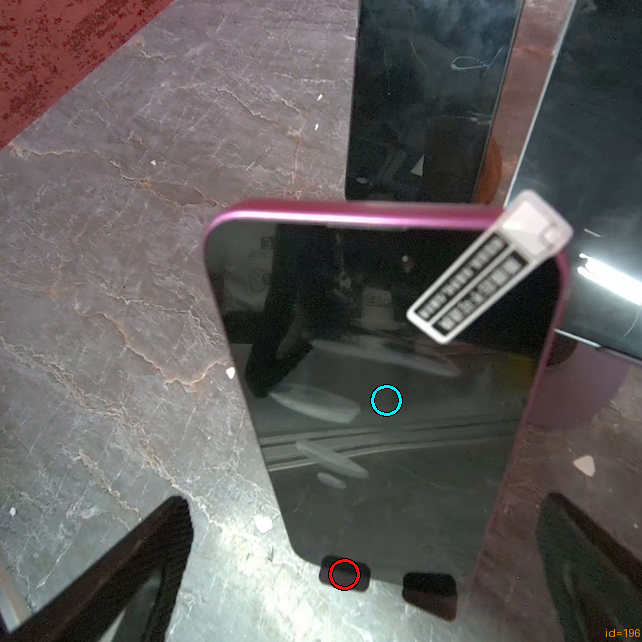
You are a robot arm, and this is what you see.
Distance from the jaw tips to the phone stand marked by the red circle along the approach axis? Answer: 2.6 centimeters
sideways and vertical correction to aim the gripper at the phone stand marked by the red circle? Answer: left 0.5 centimeters, then down 7.0 centimeters
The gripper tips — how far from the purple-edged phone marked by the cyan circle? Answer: 3.2 centimeters
